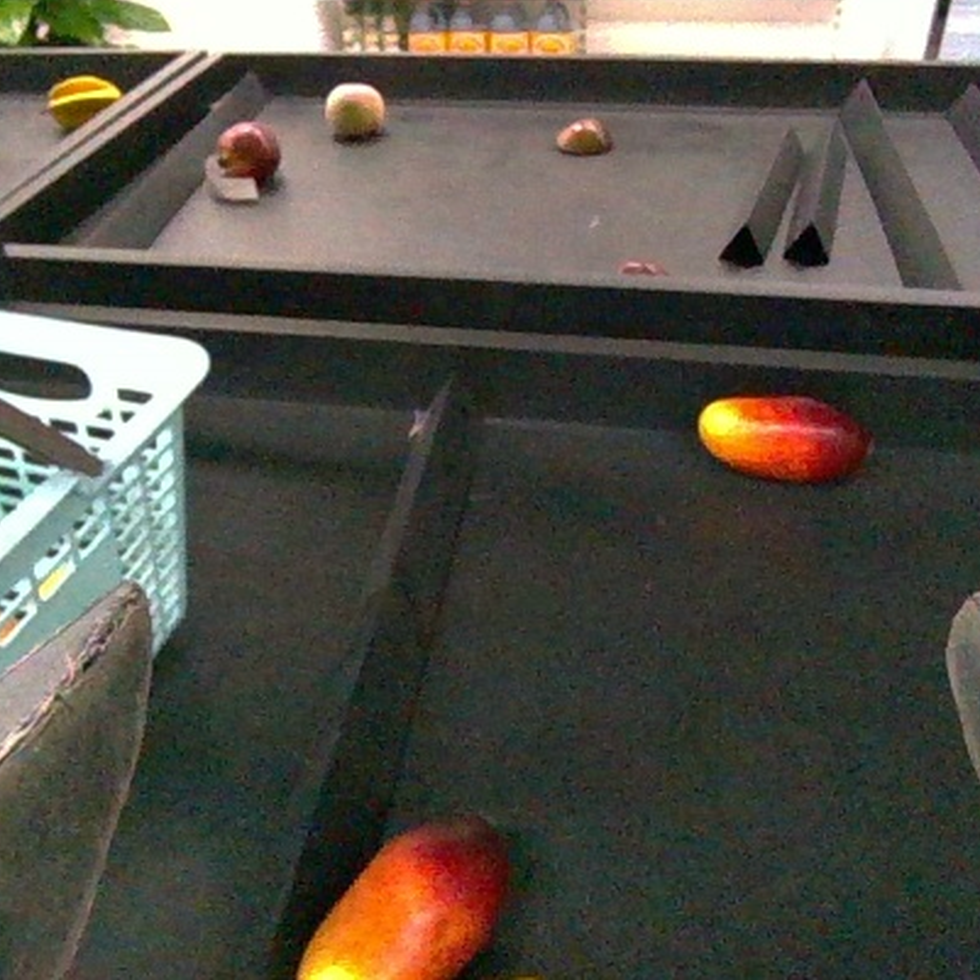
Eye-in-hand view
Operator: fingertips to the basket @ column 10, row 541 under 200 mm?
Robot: Nope
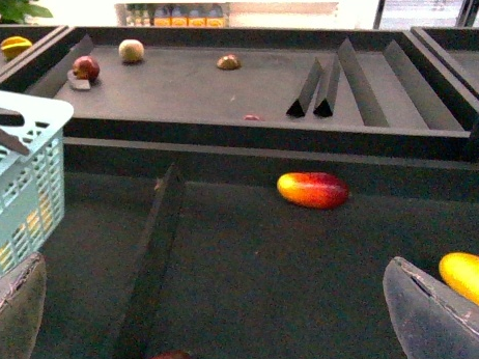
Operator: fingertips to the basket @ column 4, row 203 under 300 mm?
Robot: Nope
